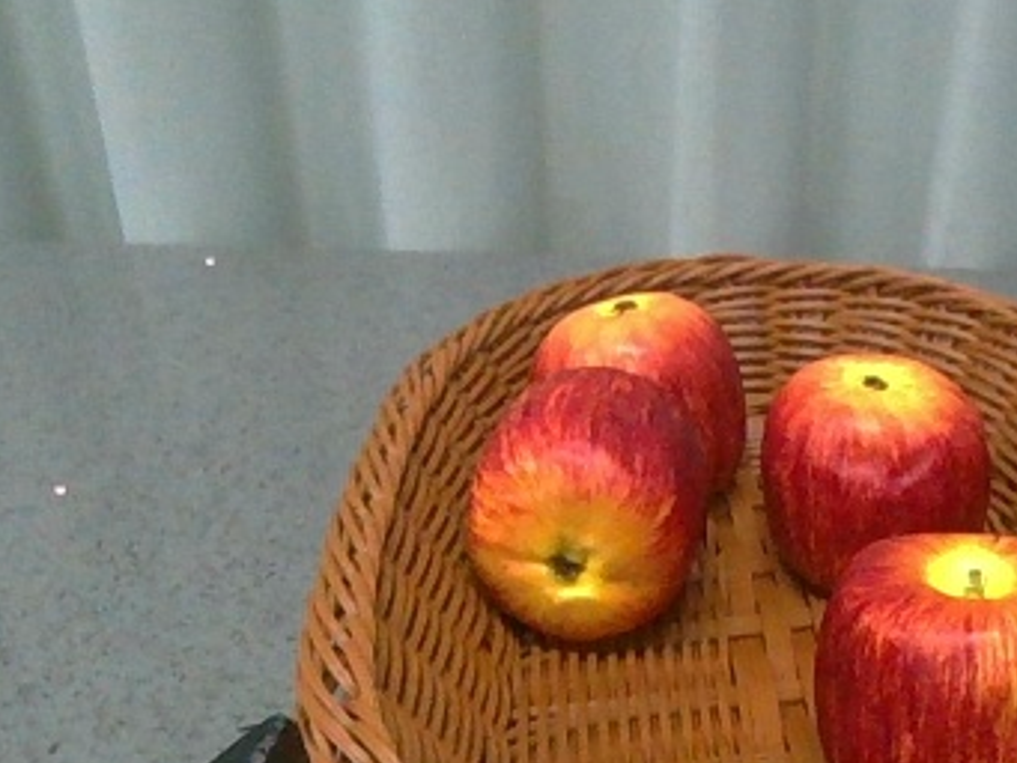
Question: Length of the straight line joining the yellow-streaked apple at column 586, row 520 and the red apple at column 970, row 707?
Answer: 115 mm

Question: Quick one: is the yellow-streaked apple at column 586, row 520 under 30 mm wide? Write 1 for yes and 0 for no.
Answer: 0

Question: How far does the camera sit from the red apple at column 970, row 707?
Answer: 236 mm

